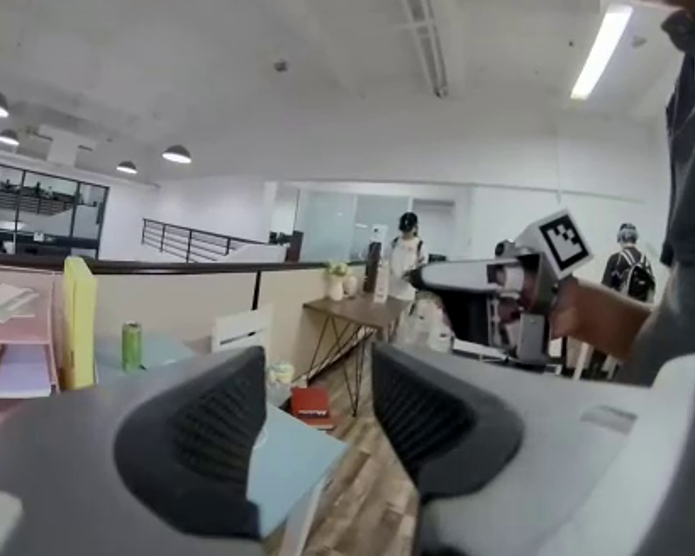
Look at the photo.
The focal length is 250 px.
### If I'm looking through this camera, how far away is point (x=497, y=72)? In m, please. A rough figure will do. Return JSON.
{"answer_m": 2.4}

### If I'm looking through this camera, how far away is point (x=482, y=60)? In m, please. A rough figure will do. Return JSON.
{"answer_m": 2.3}

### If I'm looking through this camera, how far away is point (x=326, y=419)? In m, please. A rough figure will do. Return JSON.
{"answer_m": 1.1}

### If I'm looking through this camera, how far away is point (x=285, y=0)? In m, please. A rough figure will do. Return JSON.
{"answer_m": 1.5}

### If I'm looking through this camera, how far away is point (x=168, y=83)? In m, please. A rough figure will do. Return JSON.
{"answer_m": 2.8}

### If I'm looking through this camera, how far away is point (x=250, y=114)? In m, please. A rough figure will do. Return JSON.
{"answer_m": 4.1}

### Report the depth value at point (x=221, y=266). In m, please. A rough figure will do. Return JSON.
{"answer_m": 1.2}

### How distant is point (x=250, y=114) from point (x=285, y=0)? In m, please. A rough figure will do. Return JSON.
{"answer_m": 3.0}

